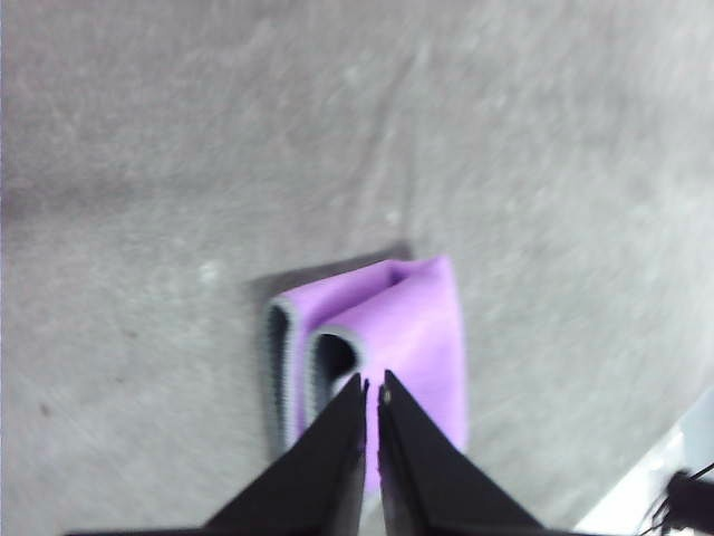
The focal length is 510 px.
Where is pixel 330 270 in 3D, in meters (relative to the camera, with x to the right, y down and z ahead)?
(-0.023, 0.002, 0.292)

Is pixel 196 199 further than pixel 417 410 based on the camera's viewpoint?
Yes

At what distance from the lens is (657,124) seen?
1.938ft

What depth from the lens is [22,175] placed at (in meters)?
0.199

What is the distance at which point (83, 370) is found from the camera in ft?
0.693

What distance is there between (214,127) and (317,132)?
6.1cm

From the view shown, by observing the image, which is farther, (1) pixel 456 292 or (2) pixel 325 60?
(1) pixel 456 292

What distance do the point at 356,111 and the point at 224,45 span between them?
0.084 m

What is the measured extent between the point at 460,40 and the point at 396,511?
1.156ft

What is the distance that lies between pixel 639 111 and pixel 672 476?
1.400 feet

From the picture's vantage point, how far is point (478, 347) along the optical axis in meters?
0.374

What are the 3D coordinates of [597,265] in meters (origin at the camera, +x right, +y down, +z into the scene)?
(0.219, -0.002, 0.493)

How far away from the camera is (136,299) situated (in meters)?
0.225

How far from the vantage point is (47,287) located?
0.204 meters

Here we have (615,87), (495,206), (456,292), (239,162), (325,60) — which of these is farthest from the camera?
(615,87)

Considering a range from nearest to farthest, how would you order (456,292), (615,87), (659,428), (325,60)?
1. (325,60)
2. (456,292)
3. (615,87)
4. (659,428)

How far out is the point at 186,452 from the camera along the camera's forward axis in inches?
9.37

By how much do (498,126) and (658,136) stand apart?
1.018ft

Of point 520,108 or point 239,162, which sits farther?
point 520,108

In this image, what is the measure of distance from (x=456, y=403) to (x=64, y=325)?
230 mm

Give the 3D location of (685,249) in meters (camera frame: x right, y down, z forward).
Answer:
(0.394, -0.022, 0.639)

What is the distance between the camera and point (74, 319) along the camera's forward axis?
209mm

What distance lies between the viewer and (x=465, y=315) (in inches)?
14.41
